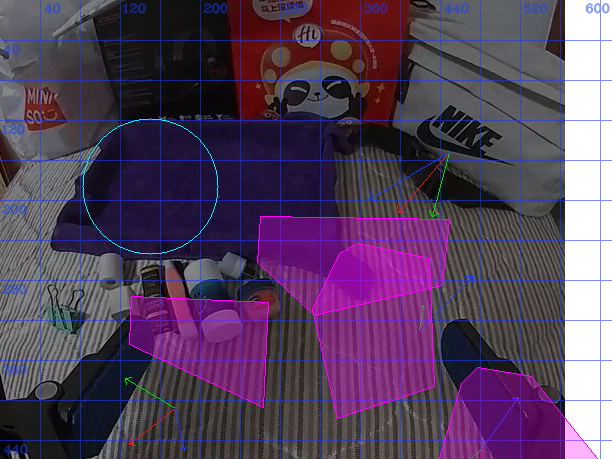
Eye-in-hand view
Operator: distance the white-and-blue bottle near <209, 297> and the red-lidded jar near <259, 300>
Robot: 46 millimetres
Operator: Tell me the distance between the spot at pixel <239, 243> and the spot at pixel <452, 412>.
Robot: 260 millimetres
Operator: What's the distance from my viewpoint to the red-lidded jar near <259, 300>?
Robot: 310 millimetres
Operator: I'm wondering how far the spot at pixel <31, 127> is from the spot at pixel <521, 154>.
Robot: 717 millimetres
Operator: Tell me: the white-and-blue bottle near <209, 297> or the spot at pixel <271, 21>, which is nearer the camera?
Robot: the white-and-blue bottle near <209, 297>
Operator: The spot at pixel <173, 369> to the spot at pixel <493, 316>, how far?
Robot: 324 millimetres
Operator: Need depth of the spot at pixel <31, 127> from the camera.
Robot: 426 millimetres
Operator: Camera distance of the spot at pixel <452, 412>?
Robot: 242 millimetres
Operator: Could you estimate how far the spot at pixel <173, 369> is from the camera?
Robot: 285 millimetres
